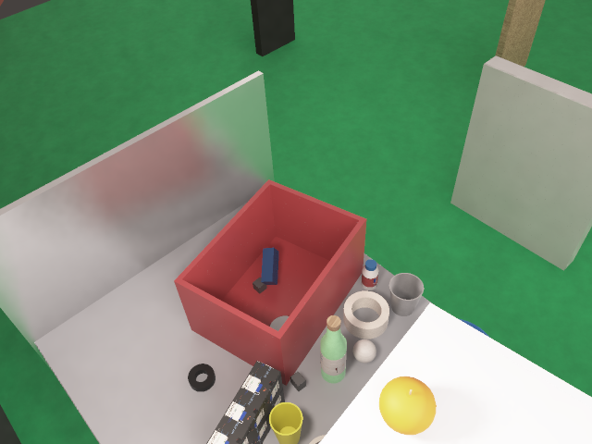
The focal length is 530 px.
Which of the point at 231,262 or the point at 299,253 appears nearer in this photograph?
the point at 231,262

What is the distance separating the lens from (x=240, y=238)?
4.676 ft

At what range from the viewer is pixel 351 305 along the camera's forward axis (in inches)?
54.56

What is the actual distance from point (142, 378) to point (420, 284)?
74.0 centimetres

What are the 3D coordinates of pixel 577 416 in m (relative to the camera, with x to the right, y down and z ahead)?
(0.377, 0.261, 0.728)

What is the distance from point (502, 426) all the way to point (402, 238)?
77.91 inches

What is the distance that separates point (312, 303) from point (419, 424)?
0.569 m

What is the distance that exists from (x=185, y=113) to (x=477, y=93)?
1.456 meters

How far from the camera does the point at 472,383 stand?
2.511ft

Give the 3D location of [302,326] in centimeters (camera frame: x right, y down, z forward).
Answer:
(1.4, 24.2, 123.1)

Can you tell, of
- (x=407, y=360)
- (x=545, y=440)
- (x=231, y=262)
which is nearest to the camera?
(x=545, y=440)

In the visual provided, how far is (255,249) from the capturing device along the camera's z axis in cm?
153.3

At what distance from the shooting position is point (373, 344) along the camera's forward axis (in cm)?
131.0

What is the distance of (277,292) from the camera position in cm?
147.8

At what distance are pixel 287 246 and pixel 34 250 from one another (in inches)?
26.96

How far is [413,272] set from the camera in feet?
8.303

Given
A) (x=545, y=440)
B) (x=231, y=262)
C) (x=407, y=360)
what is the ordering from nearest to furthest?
(x=545, y=440)
(x=407, y=360)
(x=231, y=262)

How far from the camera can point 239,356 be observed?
1343mm

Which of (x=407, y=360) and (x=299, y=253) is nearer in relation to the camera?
(x=407, y=360)

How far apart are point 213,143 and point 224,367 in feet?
1.981

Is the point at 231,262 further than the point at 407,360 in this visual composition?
Yes

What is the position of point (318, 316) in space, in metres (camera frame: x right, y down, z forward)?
(0.055, 0.233, 1.313)

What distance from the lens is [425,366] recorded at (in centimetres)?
78.5
